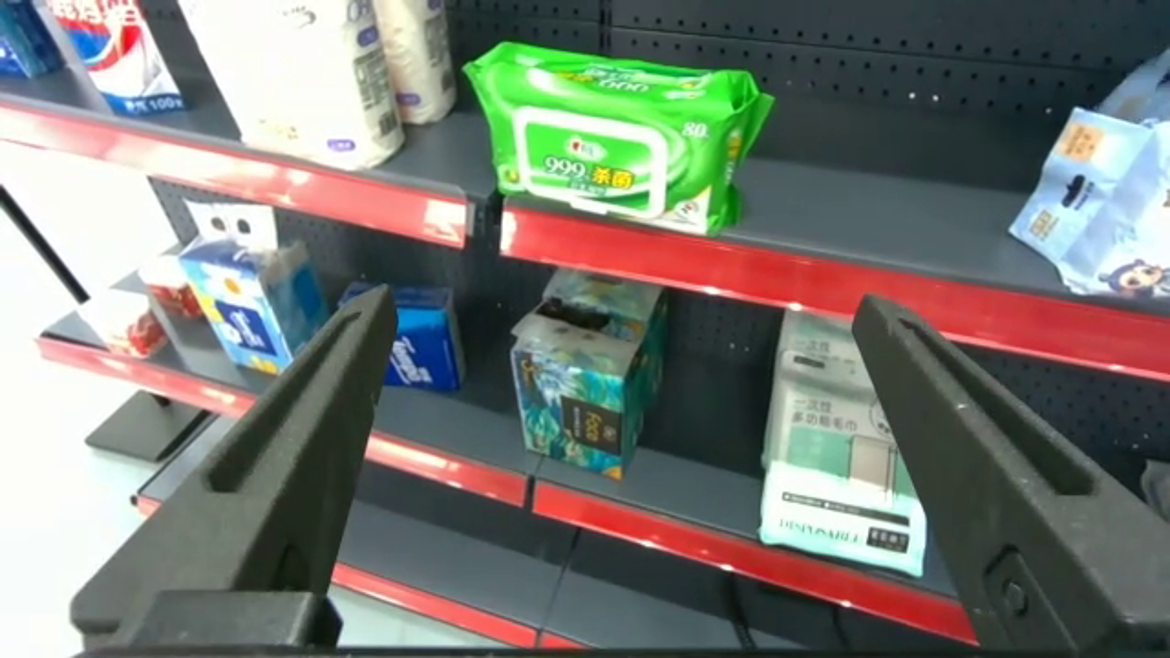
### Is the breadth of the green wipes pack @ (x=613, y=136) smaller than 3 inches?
no

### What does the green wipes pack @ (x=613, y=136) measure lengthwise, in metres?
0.200 metres

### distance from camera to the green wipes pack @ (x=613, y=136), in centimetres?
43.1 centimetres

